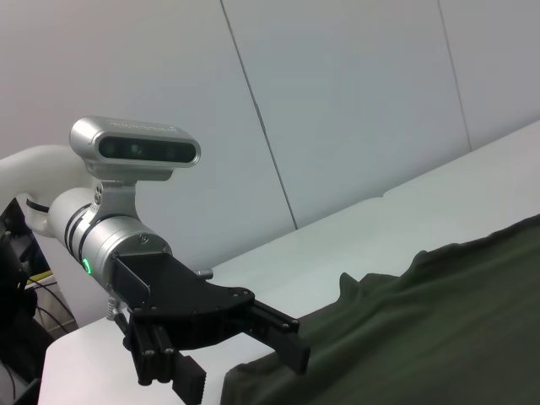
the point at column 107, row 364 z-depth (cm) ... 64.5
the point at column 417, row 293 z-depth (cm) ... 53.9
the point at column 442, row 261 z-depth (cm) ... 59.4
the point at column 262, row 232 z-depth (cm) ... 91.1
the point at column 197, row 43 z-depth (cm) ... 81.2
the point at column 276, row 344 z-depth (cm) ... 31.8
